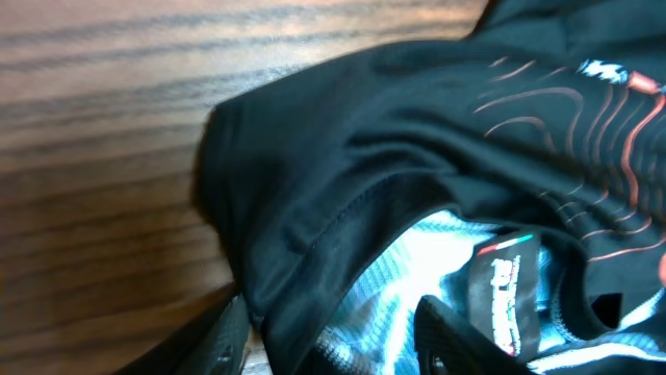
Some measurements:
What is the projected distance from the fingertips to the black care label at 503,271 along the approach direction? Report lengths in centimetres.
1.7cm.
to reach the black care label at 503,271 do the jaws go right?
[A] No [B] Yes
[B] Yes
